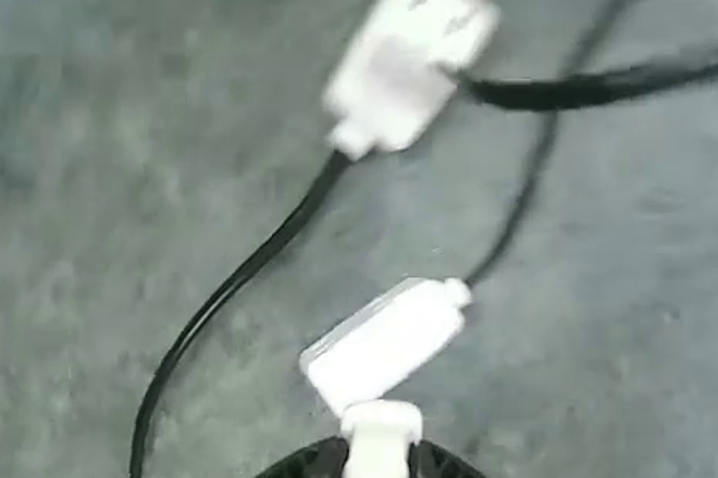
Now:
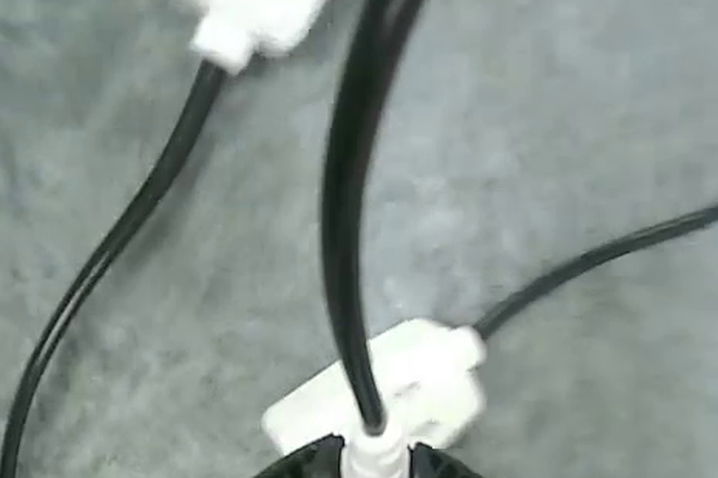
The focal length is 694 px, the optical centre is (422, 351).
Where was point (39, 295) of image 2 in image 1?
[191, 288]
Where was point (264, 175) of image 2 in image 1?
[363, 229]
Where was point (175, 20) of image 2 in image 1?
[323, 114]
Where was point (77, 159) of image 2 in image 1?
[237, 199]
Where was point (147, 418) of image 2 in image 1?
[245, 389]
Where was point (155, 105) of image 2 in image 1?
[297, 169]
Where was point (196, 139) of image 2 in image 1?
[322, 198]
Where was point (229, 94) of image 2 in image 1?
[349, 174]
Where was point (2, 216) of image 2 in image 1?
[178, 230]
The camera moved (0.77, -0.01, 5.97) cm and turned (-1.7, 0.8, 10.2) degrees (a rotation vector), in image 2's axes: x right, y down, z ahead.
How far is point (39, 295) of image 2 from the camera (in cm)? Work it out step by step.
Match in image 1: (191, 288)
Lens distortion: small
Without the rotation = (191, 288) rotated by (1.7, -0.8, -10.2) degrees = (170, 310)
Disparity in x = 170 - 39 = 131 px
Pixels from centre = 170 - 422 = -252 px
Depth = (focal length * move right - pixels from centre * move ahead) / disparity = (694 * 0.77 - (-252) * 5.97) / 131 = (534.38 - (-1504.44)) / 131 = 2038.82 / 131 = 15.6 cm
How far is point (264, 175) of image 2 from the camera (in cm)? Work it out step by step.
Match in image 1: (363, 229)
Lens distortion: small
Without the rotation = (363, 229) rotated by (1.7, -0.8, -10.2) degrees = (330, 221)
Disparity in x = 330 - 264 = 66 px
Pixels from centre = 330 - 422 = -92 px
Depth = (focal length * move right - pixels from centre * move ahead) / disparity = (694 * 0.77 - (-92) * 5.97) / 66 = (534.38 - (-549.24)) / 66 = 1083.62 / 66 = 16.4 cm
